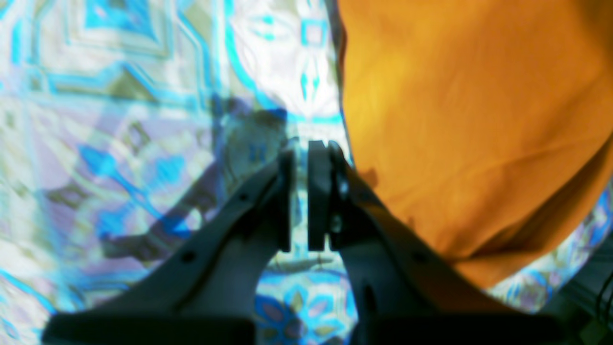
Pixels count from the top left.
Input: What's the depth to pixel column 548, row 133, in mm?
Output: Approximately 180 millimeters
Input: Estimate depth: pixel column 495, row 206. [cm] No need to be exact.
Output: Approximately 19 centimeters
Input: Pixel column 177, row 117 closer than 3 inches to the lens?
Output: No
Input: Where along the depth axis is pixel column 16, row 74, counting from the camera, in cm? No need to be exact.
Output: Approximately 12 centimeters
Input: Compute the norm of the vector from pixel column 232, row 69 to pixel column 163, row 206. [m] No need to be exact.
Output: Approximately 0.08 meters
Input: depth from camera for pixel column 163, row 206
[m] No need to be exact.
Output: Approximately 0.14 meters
